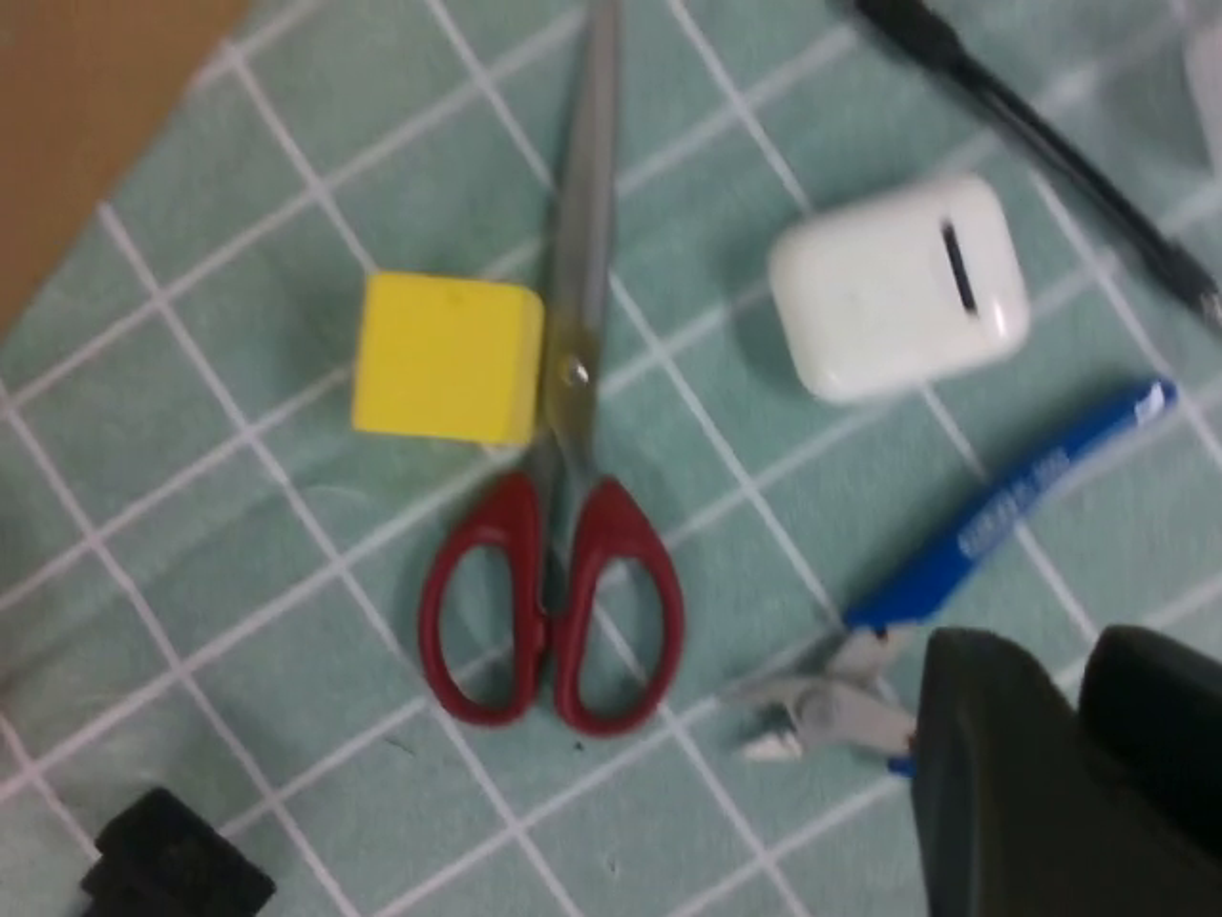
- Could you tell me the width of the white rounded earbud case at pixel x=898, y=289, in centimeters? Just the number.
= 5.1
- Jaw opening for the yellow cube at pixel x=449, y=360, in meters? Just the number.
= 0.039
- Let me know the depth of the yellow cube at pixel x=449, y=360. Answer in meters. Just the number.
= 0.248
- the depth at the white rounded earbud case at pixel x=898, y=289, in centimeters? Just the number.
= 25.4
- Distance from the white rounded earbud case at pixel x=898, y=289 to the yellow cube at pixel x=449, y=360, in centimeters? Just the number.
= 9.9
